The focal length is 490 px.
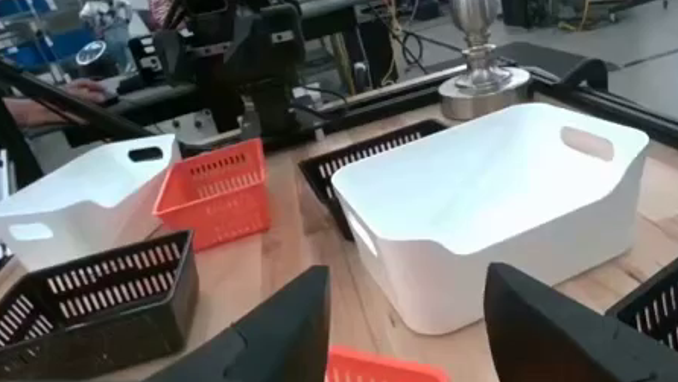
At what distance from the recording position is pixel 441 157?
0.413 m

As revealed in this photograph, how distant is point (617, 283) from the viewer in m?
0.316

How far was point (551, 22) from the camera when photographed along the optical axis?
11.384 feet

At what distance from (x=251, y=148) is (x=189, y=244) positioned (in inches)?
8.88

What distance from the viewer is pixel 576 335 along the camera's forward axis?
0.226 ft

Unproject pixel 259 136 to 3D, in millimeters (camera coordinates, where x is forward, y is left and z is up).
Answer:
(738, 117, 81)

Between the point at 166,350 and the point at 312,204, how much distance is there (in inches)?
8.77

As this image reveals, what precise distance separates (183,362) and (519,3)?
390.4 centimetres

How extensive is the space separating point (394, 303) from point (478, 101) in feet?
1.263

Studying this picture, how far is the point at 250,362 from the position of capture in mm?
63

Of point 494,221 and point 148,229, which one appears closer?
point 494,221

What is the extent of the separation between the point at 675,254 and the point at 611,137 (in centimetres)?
9.3

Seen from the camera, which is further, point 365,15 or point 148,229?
point 365,15

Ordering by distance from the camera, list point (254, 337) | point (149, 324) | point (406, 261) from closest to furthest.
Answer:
point (254, 337)
point (406, 261)
point (149, 324)

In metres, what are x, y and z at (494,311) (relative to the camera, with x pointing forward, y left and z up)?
(0.097, -0.031, -0.024)

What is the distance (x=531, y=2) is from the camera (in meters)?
3.474

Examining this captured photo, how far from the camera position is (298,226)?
1.636ft

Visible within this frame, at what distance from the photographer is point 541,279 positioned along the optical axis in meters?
0.324

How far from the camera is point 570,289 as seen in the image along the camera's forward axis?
32.5 centimetres

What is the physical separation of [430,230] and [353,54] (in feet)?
3.532

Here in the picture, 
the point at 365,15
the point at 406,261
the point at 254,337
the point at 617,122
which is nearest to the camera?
the point at 254,337

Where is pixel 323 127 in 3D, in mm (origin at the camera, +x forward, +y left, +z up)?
(778, 24, 100)
